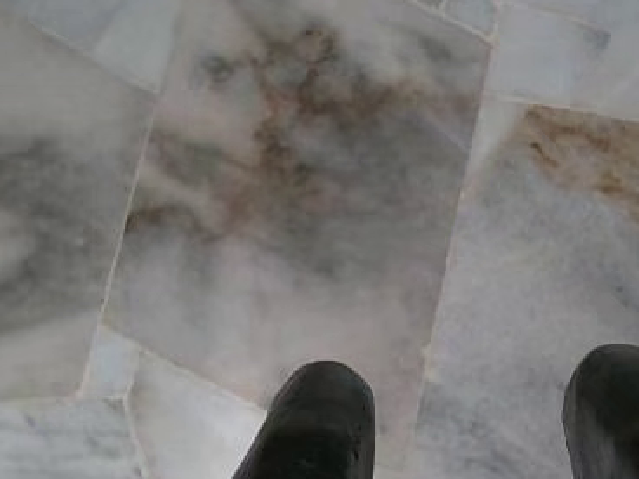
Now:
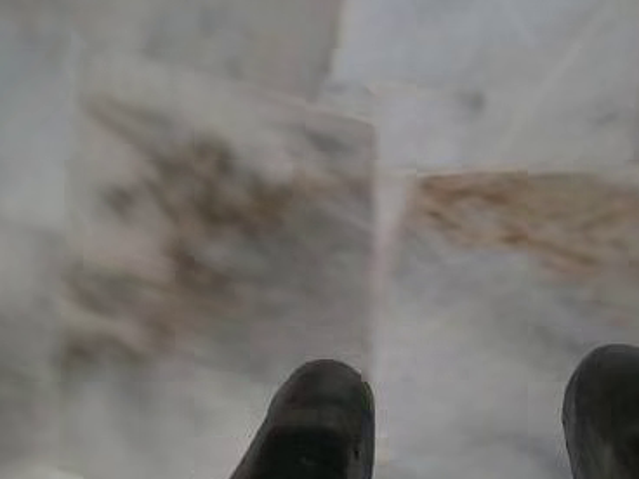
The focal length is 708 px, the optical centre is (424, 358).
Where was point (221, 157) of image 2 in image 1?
[329, 45]
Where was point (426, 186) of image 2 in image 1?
[532, 116]
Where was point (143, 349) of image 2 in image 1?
[215, 225]
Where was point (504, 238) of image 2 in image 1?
[600, 185]
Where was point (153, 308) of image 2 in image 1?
[233, 185]
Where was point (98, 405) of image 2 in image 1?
[162, 271]
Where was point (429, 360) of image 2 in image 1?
[500, 292]
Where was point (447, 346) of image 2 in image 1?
[520, 282]
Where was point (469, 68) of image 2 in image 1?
[600, 2]
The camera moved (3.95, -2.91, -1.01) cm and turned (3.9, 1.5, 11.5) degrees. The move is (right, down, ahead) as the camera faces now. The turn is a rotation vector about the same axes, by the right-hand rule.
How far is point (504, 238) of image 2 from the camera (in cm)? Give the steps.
Match in image 1: (600, 185)
Lens distortion: small
Corrected for the turn = (600, 185) rotated by (-3.9, -1.5, -11.5) degrees = (546, 207)
Parallax in x = 546 - 504 = 42 px
Pixels from centre = 546 - 424 = 122 px
Depth = (focal length × move right - pixels from centre × move ahead) / parallax = (708 × 3.95 - 122 × (-1.01)) / 42 = (2796.6 - (-123.22)) / 42 = 2919.82 / 42 = 69.5 cm
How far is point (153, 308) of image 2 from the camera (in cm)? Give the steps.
Match in image 1: (233, 185)
Lens distortion: small
Corrected for the turn = (233, 185) rotated by (-3.9, -1.5, -11.5) degrees = (190, 277)
Parallax in x = 190 - 153 = 37 px
Pixels from centre = 190 - 424 = -234 px
Depth = (focal length × move right - pixels from centre × move ahead) / parallax = (708 × 3.95 - (-234) × (-1.01)) / 37 = (2796.6 - 236.34) / 37 = 2560.26 / 37 = 69.2 cm
